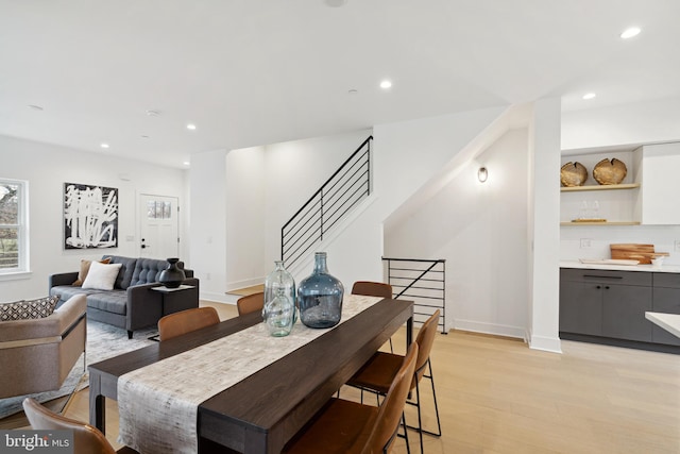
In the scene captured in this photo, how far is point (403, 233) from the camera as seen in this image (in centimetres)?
496

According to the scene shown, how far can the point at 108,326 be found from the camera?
13.8 feet

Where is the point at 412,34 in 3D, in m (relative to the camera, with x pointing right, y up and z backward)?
(0.53, 1.41, -2.32)

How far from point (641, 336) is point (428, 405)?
2.81 meters

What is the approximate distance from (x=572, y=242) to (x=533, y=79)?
2.31 m

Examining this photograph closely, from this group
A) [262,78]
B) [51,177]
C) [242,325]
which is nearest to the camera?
[242,325]

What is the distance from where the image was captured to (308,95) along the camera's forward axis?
11.2 ft

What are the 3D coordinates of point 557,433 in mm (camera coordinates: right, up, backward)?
(1440, -1366, -2098)

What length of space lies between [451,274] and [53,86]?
5.19 m

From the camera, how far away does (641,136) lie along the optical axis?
3.66 meters

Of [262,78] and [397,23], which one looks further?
[262,78]

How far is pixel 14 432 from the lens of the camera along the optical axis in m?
1.07

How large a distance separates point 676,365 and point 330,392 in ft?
12.9

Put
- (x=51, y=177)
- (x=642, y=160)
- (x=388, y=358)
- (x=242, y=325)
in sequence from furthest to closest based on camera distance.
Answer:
(x=51, y=177)
(x=642, y=160)
(x=388, y=358)
(x=242, y=325)

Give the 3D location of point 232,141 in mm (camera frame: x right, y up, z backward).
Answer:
(-1797, 1416, -5273)

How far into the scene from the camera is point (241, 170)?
20.0ft

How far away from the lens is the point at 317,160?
241 inches

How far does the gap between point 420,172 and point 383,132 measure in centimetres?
80

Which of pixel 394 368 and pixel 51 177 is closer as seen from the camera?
pixel 394 368

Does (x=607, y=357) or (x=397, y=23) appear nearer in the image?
(x=397, y=23)

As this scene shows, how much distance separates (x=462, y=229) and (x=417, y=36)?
2872 mm

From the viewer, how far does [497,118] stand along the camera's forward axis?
3646 mm

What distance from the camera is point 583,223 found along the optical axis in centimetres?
392
